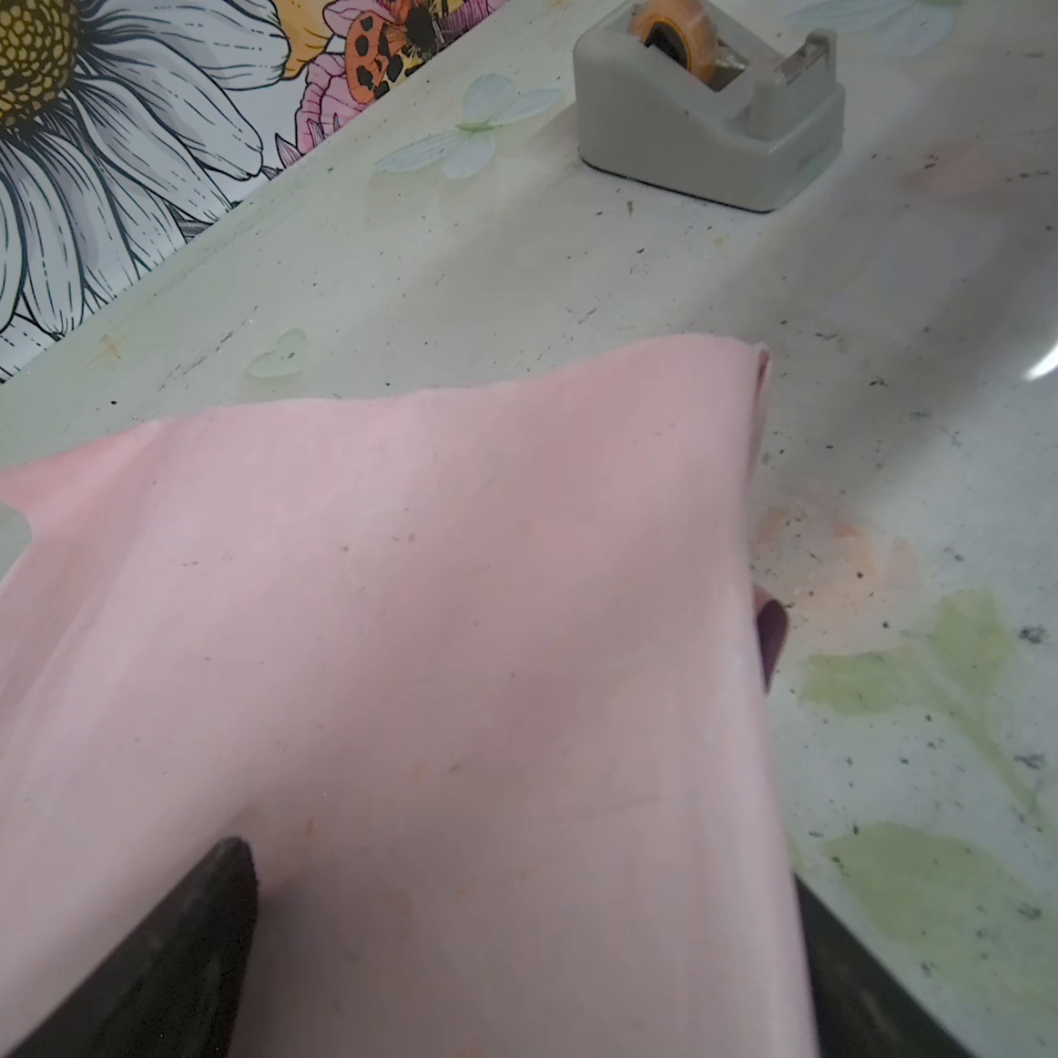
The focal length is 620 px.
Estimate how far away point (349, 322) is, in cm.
31.0
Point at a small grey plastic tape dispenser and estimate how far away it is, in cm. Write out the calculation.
Pixel: (710, 119)
Opposite edges: (574, 66), (841, 134)
Apparent span = sqrt((841 - 574)^2 + (134 - 66)^2) = 276 px
Real span: about 12.0 cm
Depth = focal length * real span / apparent span = 620 * 12.0 / 276 = 27.0 cm
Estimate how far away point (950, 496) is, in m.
0.175
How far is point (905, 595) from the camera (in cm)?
16.5
